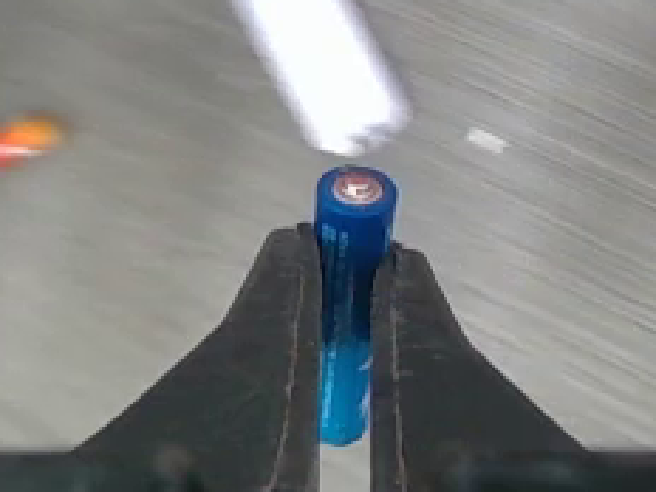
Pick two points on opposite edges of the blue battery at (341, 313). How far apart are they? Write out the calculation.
True span ≈ 3.8 cm
Edges: (326, 442), (360, 167)
Span in pixels = √((360 - 326)² + (442 - 167)²) = 277 px
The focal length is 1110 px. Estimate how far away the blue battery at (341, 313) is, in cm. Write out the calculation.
Depth = focal length · true span / span in pixels = 1110 · 3.8 / 277 = 15.2 cm
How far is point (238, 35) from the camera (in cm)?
34.7
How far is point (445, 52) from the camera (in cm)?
33.0
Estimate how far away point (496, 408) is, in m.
0.089
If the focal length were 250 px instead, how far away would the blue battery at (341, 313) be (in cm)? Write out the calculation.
Depth = focal length · true span / span in pixels = 250 · 3.8 / 277 = 3.4 cm
